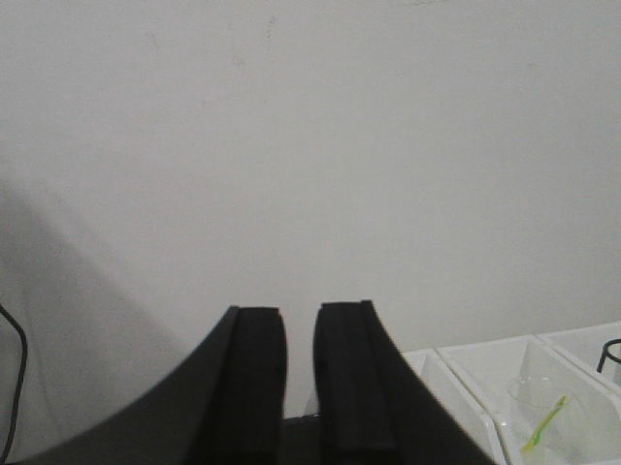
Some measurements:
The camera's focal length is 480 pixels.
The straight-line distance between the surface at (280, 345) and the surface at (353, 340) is 0.6 inches.
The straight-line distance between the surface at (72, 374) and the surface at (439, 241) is 24.0 inches.
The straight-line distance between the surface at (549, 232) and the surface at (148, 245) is 25.2 inches.
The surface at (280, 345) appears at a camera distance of 3.9 inches.
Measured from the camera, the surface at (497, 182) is 30.3 inches away.
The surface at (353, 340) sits 3.8 inches from the camera.
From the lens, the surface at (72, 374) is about 29.2 inches away.
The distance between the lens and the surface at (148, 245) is 28.5 inches.
